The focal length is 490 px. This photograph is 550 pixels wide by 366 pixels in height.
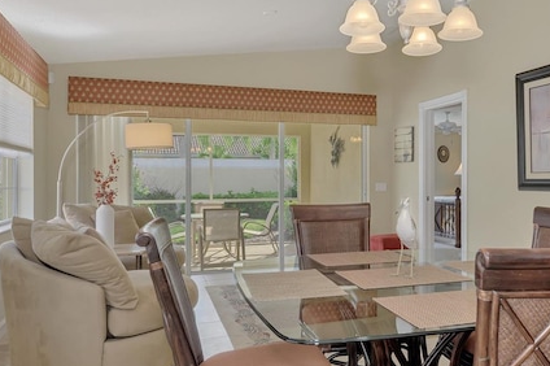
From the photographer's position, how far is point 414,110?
589 centimetres

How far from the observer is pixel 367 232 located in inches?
117

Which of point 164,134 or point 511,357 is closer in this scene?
point 511,357

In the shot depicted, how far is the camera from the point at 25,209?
4.97m

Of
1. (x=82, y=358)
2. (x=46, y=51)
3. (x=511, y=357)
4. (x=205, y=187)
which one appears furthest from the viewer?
(x=205, y=187)

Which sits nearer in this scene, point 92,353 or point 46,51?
point 92,353

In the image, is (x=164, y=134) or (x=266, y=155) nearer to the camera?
(x=164, y=134)

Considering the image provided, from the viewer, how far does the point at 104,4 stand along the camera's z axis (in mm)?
3816

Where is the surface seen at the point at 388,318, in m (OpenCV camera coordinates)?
(0.37, 0.44, 1.56)

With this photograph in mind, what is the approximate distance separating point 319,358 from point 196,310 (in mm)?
2869

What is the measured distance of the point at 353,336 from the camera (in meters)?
1.41

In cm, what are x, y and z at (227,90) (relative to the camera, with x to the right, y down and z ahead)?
(-57, -114, 602)

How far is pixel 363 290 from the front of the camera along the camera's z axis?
1.91 meters

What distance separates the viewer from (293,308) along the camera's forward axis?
5.60ft

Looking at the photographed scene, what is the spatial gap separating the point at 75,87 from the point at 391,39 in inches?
154

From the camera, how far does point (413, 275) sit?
2.12 meters

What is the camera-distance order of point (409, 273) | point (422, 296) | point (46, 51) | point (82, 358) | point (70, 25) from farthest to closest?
point (46, 51), point (70, 25), point (82, 358), point (409, 273), point (422, 296)

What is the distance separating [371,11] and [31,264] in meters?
2.23

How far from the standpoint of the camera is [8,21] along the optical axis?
3.96m

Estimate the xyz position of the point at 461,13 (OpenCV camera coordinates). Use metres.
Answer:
(0.87, -0.79, 2.17)

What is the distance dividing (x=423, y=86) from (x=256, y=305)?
4.60 meters

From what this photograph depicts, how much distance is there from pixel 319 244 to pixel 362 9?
1.39m

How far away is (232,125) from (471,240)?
316 cm
